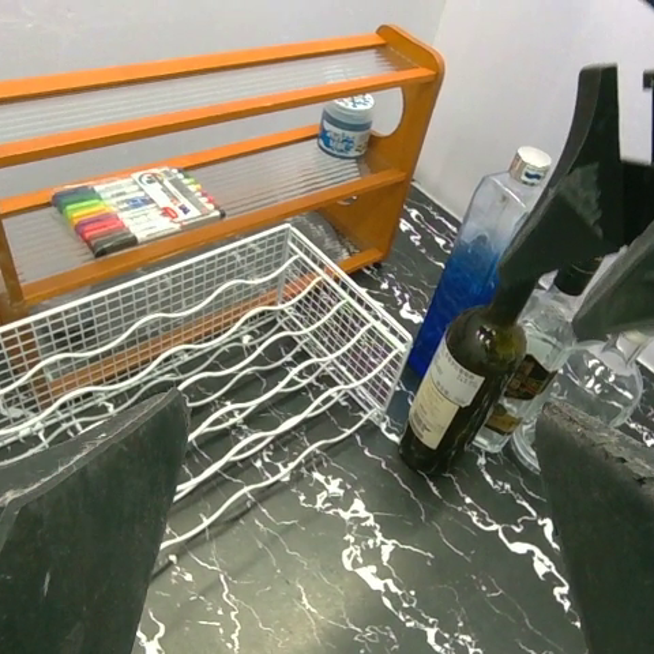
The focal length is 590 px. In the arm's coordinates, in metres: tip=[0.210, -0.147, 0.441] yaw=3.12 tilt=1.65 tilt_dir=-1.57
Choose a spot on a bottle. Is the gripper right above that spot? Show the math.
Bottle: at (478, 357)
Going straight down, the gripper lands: below the picture
Offset right in the picture ≈ 0.159 m
Offset up in the picture ≈ 0.252 m
Picture right, in the arm's axes = (cos(yaw), sin(yaw)) = (cos(3.12), sin(3.12)) = (-1.000, 0.022)
Picture up, in the arm's axes = (-sin(yaw), cos(yaw)) = (-0.022, -1.000)
Move = offset right · picture right + offset up · picture up = 0.159 · (-1.000, 0.022) + 0.252 · (-0.022, -1.000) = (-0.165, -0.249) m
Goal = tip + move = (0.210, -0.147) + (-0.165, -0.249) = (0.045, -0.396) m
Length of the move = √((-0.165)² + (-0.249)²) = 0.299 m
Lined up (within 0.02 m)? 0.299 ≥ 0.02, so no
